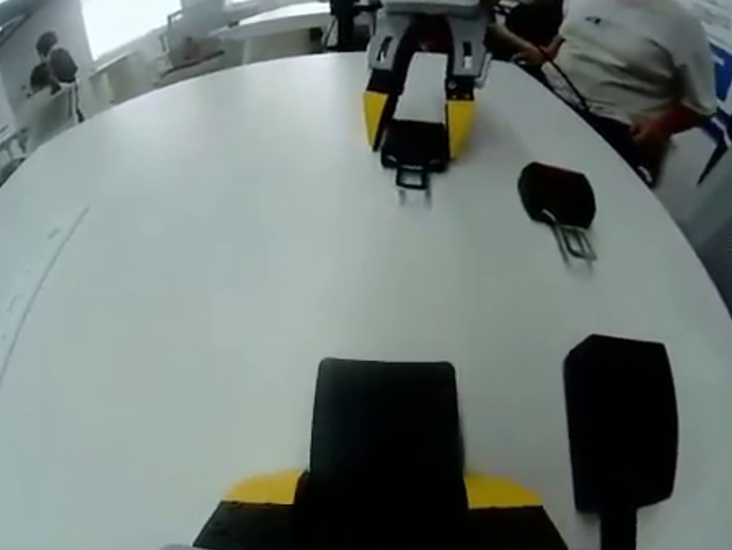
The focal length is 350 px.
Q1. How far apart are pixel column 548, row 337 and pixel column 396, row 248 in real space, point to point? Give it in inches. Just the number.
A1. 3.8

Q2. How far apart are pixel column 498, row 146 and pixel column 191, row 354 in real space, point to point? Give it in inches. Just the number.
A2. 11.7

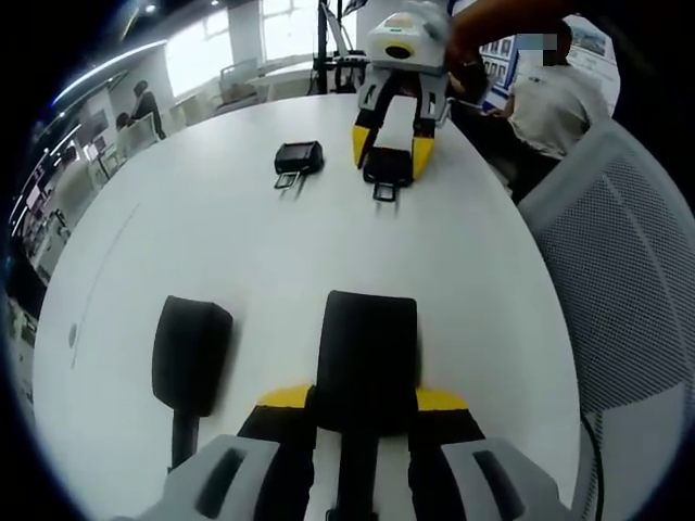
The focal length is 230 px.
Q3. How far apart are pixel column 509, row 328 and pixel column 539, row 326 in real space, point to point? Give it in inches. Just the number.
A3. 1.3

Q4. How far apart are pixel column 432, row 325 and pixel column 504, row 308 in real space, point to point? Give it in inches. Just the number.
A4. 2.5

